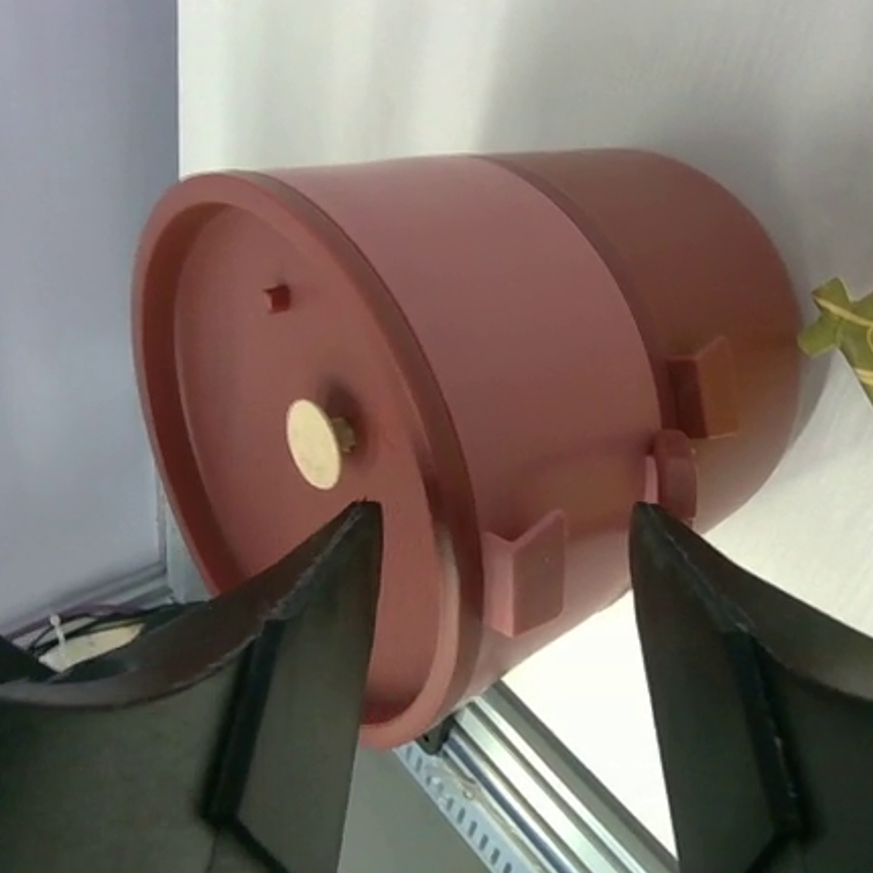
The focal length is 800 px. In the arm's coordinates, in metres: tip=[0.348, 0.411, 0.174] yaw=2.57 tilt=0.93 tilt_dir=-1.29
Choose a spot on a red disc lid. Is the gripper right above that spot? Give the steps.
Red disc lid: at (291, 394)
Spot straight below the gripper: (525, 507)
Error right in the picture ≈ -0.069 m
Error up in the picture ≈ 0.010 m
Picture right, in the arm's axes = (cos(yaw), sin(yaw)) = (cos(2.57), sin(2.57)) = (-0.841, 0.541)
Picture up, in the arm's axes = (-sin(yaw), cos(yaw)) = (-0.541, -0.841)
Move = error right · picture right + error up · picture up = -0.069 · (-0.841, 0.541) + 0.010 · (-0.541, -0.841) = (0.053, -0.046) m
Target = tip + move = (0.348, 0.411) + (0.053, -0.046) = (0.401, 0.365) m
Distance to move = √(0.053² + (-0.046)²) = 0.070 m
Lined up (within 0.02 m)? 0.070 ≥ 0.02, so no
